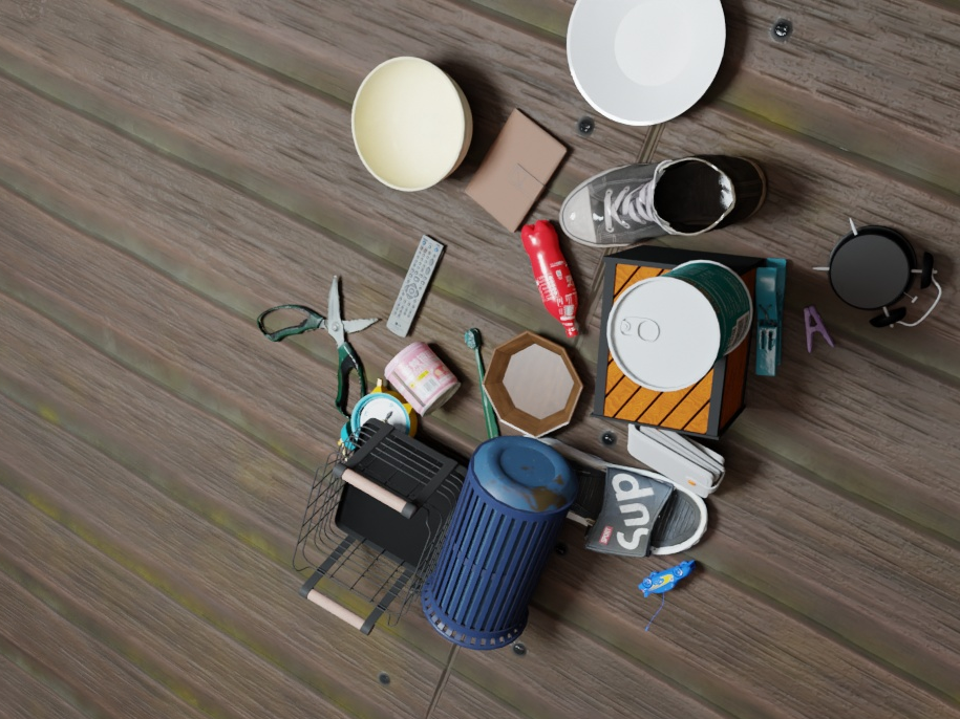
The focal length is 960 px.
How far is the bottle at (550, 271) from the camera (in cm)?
113.8
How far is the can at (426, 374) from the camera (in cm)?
122.5
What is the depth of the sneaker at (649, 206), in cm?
103.6
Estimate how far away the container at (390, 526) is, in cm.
122.7
